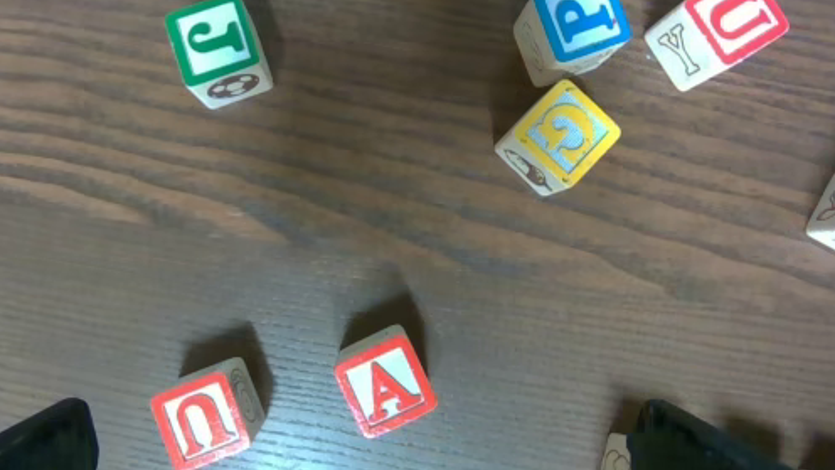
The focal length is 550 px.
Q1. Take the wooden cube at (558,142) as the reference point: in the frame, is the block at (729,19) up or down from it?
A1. up

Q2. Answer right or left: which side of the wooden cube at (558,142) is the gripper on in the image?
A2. left

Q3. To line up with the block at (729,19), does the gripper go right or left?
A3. right

